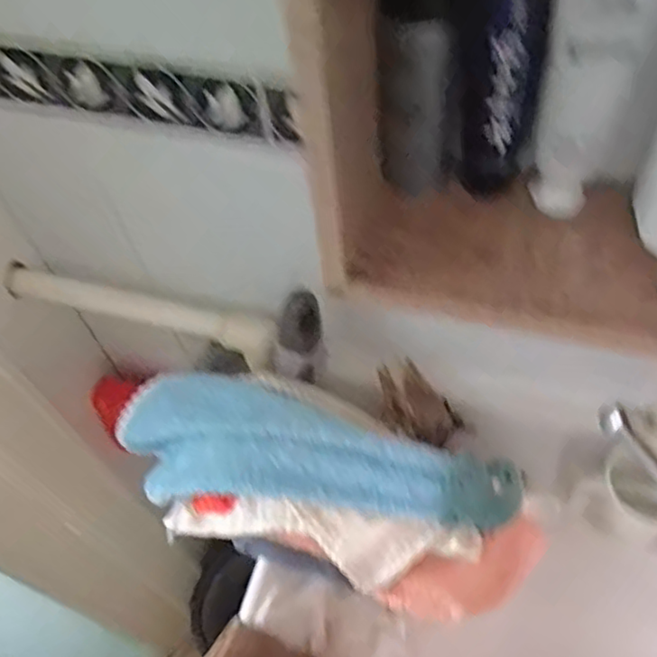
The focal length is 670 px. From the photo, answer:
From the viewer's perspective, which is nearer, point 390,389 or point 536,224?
point 536,224

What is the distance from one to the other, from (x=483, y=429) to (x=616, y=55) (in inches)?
13.76

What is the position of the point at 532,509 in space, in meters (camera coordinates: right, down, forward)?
(0.167, 0.148, 0.520)

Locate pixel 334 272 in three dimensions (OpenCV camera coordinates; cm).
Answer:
(0.4, -2.8, 35.9)

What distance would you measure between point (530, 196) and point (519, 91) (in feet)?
0.228

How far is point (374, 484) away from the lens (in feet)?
1.683

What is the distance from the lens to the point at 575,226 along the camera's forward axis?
375 millimetres

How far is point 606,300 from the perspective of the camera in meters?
0.350

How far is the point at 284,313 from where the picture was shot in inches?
21.42

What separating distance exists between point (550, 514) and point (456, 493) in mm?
94

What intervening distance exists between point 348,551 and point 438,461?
102mm

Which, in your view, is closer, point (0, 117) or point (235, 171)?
point (0, 117)

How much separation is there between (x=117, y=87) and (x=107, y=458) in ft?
1.723

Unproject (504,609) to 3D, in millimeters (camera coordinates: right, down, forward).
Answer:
(171, 273, 611)

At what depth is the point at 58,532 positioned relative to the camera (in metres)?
0.836

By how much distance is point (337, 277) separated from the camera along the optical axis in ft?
1.189

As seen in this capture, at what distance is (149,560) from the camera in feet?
3.164

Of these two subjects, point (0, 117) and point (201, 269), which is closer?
point (0, 117)

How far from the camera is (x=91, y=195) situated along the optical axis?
693 millimetres

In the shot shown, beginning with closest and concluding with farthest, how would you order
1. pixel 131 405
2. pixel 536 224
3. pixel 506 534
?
pixel 536 224 < pixel 506 534 < pixel 131 405

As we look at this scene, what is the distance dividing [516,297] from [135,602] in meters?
0.841

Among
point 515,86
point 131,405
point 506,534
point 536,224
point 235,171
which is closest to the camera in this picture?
point 515,86

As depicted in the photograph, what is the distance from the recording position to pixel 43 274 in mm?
630
